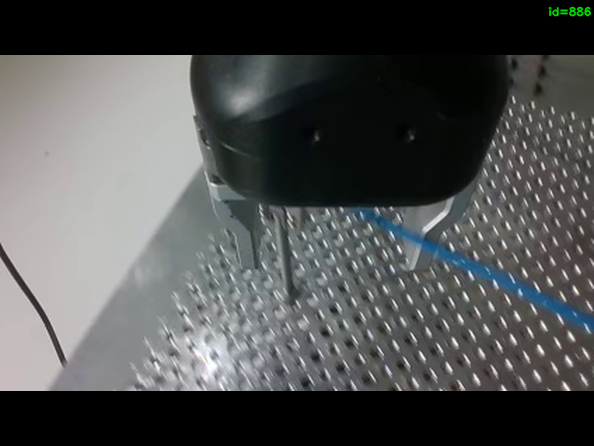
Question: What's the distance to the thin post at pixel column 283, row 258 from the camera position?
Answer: 11.8 inches

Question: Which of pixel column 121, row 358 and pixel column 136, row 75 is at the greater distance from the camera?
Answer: pixel column 136, row 75

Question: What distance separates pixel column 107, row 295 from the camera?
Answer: 13.8 inches

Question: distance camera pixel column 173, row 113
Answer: 18.1 inches

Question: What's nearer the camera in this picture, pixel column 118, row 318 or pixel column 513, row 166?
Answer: pixel column 118, row 318

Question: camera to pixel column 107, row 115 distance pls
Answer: 17.9 inches

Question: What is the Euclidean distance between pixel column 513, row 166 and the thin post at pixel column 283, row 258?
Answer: 10.0 inches

